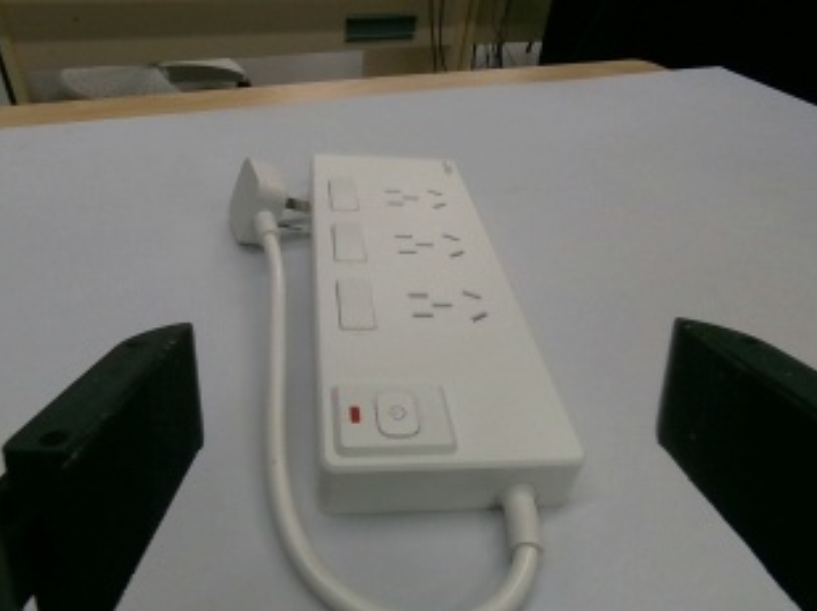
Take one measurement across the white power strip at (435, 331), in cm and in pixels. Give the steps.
Real size ≈ 8.2 cm
Endpoints: (319, 335), (527, 329)
Size in the image = √((527 - 319)² + (335 - 329)²) = 208 px
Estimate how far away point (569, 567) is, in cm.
17.8
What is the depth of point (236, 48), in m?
1.353
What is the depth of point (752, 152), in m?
0.463
